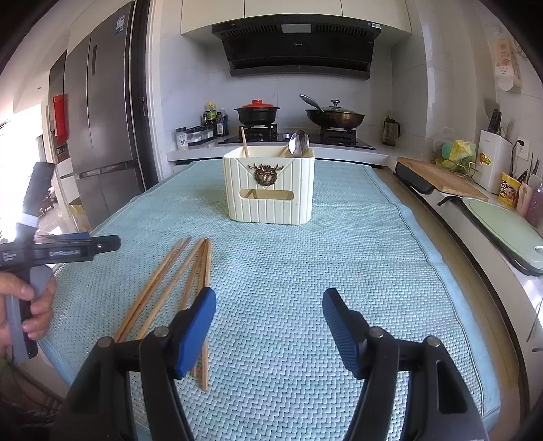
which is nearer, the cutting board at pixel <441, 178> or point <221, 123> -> The cutting board at pixel <441, 178>.
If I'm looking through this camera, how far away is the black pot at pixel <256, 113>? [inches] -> 37.4 in.
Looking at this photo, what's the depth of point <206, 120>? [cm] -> 115.2 cm.
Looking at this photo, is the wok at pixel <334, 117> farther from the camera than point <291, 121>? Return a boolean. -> False
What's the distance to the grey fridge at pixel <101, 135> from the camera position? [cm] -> 82.8 cm.
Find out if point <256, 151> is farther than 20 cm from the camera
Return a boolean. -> True
